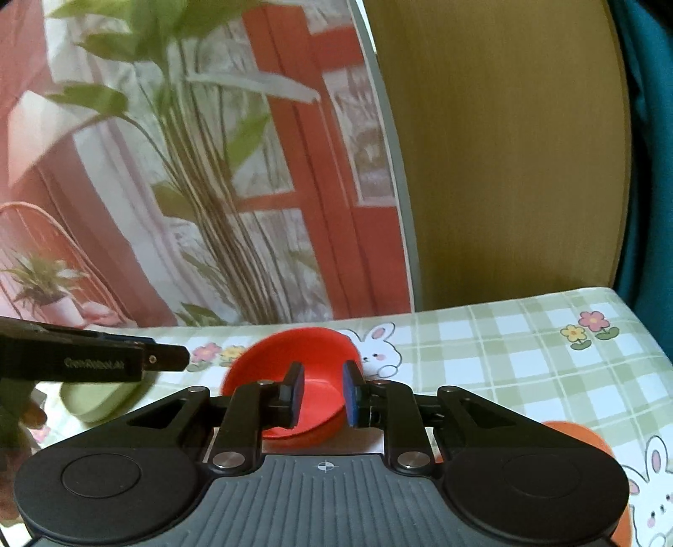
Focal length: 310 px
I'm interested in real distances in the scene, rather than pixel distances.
Straight-line distance, the point at column 425, row 142 to the point at column 140, row 62: 35.5 centimetres.
The camera is separated from the point at column 425, row 142 by 32.2 centimetres.
A straight line from the point at column 525, row 179 to the point at column 581, row 211 would be 8.7 centimetres long.
distance from the point at column 229, row 352 to the point at column 530, row 187 is roughly 43.3 centimetres
